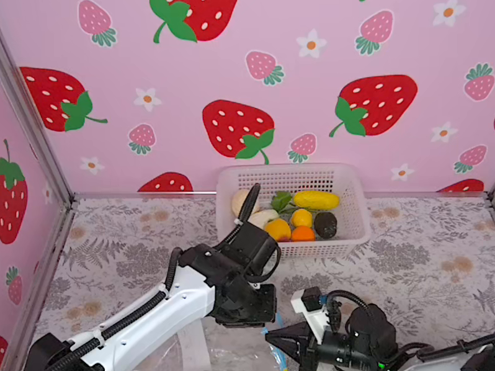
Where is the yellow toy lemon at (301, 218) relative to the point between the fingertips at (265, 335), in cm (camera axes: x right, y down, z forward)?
9.5, -22.9, 29.5
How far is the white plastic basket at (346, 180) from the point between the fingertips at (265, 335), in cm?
50.1
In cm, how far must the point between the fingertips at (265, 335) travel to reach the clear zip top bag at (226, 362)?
15.2
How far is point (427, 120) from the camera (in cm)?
111.0
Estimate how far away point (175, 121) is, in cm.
110.5
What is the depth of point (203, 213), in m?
1.209
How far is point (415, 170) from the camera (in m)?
1.218
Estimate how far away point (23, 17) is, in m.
0.907
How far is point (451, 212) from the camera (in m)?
1.212
